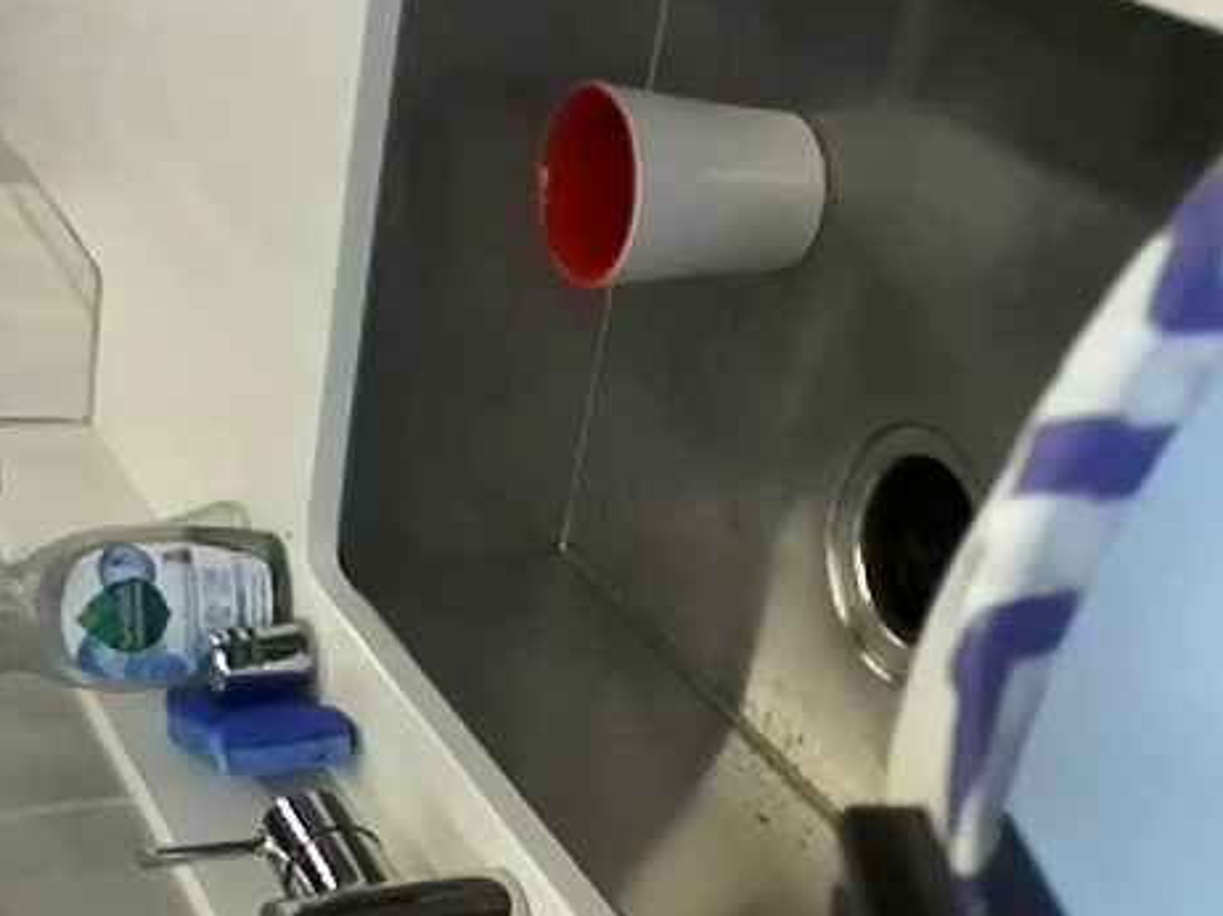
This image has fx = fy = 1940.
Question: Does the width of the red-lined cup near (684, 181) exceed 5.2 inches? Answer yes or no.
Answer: no

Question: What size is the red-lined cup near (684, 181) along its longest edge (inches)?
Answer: 5 inches

